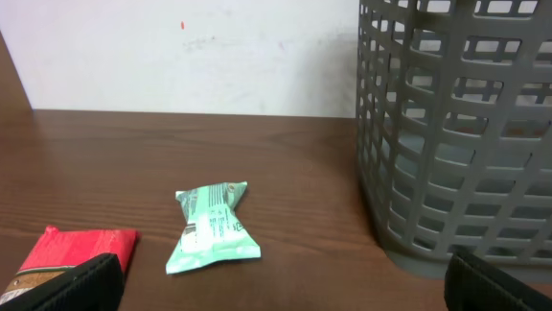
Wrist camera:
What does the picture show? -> A pale green packet, a partly visible red item and a grey perforated basket rest on a dark brown surface, with dark gripper tips at the bottom corners.
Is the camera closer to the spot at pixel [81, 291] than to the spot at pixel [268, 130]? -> Yes
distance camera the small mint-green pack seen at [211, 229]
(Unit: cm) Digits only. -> 29.7
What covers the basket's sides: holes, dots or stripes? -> Holes
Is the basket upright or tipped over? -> Upright
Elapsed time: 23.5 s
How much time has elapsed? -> 23.5 seconds
